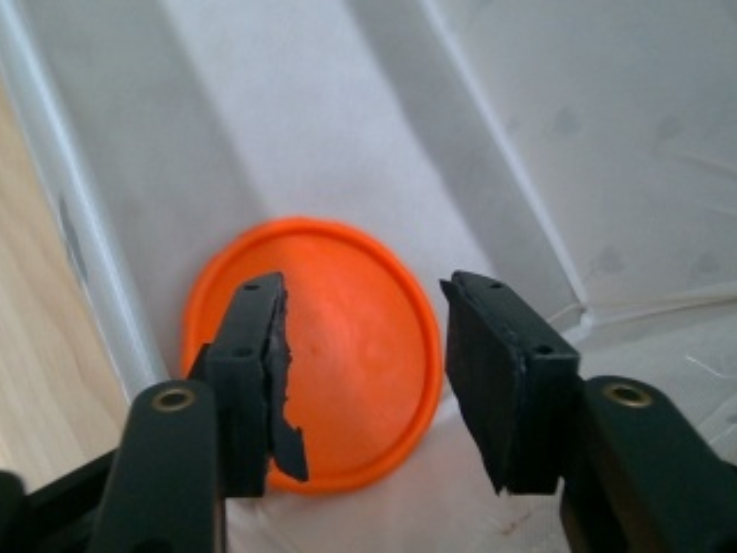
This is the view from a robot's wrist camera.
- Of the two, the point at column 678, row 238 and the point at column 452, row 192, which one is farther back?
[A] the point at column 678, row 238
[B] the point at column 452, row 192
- [B]
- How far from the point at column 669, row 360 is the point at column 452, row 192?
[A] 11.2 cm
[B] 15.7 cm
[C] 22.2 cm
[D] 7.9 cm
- [B]
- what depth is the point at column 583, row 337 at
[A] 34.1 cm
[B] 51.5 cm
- [A]
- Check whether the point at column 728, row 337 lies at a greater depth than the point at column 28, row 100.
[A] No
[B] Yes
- [B]
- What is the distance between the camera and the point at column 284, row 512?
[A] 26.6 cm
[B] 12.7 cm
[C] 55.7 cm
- [A]
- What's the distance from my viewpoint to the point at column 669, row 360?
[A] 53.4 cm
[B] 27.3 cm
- [B]
